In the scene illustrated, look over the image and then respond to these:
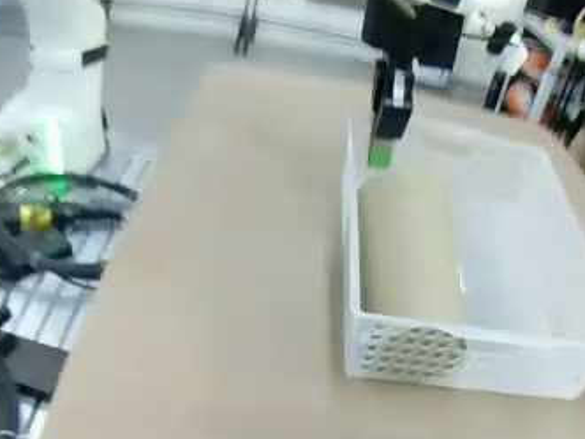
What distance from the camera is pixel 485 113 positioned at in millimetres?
1038

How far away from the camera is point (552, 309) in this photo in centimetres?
53.8

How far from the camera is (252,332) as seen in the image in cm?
47.7

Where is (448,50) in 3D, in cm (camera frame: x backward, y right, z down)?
(-54.4, 13.3, -15.2)

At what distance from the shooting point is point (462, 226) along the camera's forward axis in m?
0.664

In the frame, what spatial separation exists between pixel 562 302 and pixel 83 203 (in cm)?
60.9

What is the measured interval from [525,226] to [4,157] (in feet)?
2.228

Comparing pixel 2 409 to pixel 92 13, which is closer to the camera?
pixel 2 409

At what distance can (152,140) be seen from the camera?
256.6cm

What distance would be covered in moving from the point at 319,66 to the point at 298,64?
0.449ft

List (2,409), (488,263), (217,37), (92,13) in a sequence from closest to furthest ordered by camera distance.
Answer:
1. (2,409)
2. (488,263)
3. (92,13)
4. (217,37)

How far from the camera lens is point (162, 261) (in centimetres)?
53.7

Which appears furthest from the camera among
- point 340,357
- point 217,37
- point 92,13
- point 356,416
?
point 217,37

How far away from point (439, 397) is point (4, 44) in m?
3.708

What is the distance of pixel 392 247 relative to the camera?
18.14 inches

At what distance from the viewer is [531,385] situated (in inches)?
17.61

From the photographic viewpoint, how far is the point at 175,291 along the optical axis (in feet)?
1.661

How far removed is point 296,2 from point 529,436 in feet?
12.571

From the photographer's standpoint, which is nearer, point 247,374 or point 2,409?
point 247,374

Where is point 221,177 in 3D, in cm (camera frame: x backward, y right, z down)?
(-68.0, -7.6, -4.5)

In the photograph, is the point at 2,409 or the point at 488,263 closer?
the point at 2,409

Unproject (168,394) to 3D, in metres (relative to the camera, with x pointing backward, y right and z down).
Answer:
(-0.411, -0.085, 0.113)

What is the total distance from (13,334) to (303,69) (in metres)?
3.276
